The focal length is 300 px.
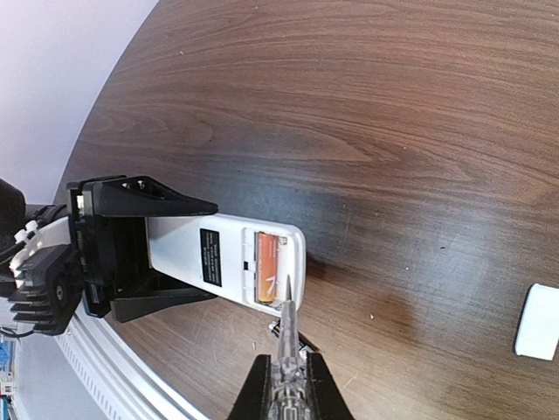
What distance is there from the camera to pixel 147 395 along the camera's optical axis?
26.3 centimetres

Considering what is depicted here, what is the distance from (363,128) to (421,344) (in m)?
0.176

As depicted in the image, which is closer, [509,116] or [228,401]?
[509,116]

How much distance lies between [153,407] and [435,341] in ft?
0.960

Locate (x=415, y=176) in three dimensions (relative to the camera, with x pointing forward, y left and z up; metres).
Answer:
(0.210, -0.100, 0.024)

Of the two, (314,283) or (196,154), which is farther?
(196,154)

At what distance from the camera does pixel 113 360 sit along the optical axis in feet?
0.986

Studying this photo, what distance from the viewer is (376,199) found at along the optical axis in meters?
0.219

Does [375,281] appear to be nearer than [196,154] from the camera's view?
Yes

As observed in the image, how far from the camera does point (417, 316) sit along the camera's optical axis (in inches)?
7.18

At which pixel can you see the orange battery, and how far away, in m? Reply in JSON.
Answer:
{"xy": [266, 267], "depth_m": 0.166}

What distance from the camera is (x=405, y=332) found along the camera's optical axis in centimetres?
18.2

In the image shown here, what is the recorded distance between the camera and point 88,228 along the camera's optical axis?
166 millimetres

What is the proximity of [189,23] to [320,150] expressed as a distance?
0.401 m

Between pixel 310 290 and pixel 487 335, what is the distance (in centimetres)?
13.8

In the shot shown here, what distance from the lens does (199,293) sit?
0.191 meters

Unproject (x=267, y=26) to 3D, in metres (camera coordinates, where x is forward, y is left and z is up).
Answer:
(0.340, 0.021, 0.238)

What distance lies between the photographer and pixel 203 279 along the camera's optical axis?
188mm

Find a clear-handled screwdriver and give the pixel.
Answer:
(286, 336)
